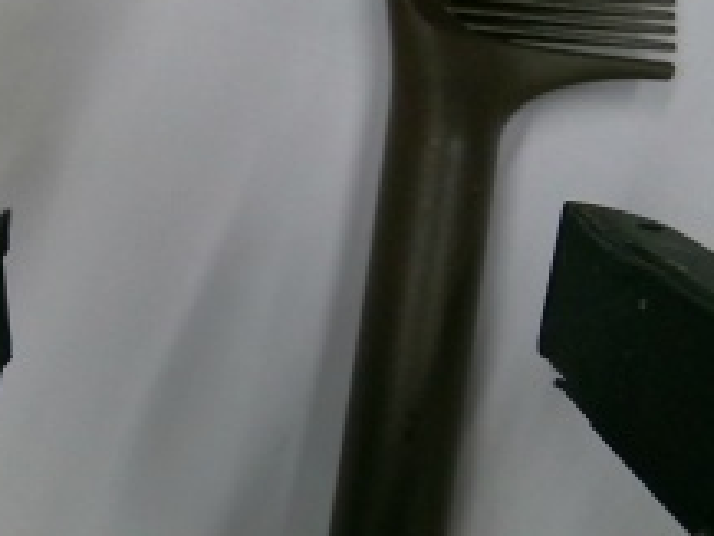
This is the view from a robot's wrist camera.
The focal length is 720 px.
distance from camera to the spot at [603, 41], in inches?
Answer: 5
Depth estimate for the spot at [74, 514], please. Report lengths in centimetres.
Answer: 13
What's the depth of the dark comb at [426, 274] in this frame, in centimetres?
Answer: 12
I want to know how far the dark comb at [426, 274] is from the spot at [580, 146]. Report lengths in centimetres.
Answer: 4
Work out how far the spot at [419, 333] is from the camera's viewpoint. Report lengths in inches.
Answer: 5
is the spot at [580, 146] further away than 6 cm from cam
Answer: yes
